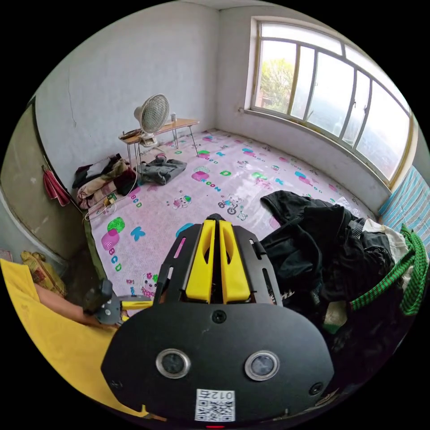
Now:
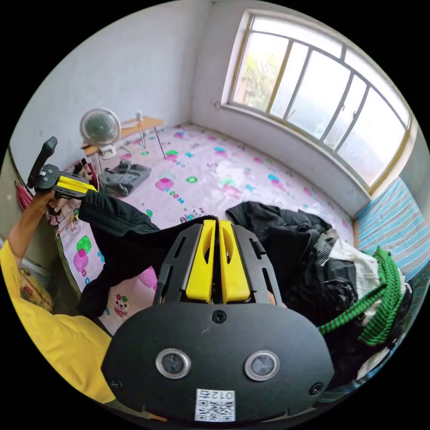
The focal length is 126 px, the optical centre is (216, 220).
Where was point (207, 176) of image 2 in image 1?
[239, 171]
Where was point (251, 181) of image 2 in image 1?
[280, 176]
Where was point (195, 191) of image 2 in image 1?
[230, 182]
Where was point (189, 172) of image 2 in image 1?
[222, 167]
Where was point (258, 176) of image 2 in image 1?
[285, 173]
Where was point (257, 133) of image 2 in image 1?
[280, 135]
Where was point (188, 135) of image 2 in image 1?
[216, 139]
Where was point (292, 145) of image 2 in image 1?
[314, 144]
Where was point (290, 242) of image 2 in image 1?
[326, 217]
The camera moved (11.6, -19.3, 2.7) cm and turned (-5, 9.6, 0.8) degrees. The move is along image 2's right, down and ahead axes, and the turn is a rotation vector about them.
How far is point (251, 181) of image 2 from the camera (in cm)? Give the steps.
In image 1: (280, 176)
Lens distortion: too large to triangulate
Estimated depth ≈ 126.7 cm
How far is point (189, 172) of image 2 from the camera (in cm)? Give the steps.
In image 1: (222, 167)
Lens distortion: small
Corrected for the turn = (222, 167) rotated by (5, -9.6, -0.8) degrees = (200, 153)
Parallax in y = 153 - 172 = -19 px
Pixels from centre = 153 - 220 = -67 px
Depth = (focal length × move down - pixels from centre × move ahead) / parallax = (126 × (-19.3) - (-67) × 2.7) / (-19) = (-2431.8 - (-180.9)) / (-19) = -2250.9 / (-19) = 118.5 cm
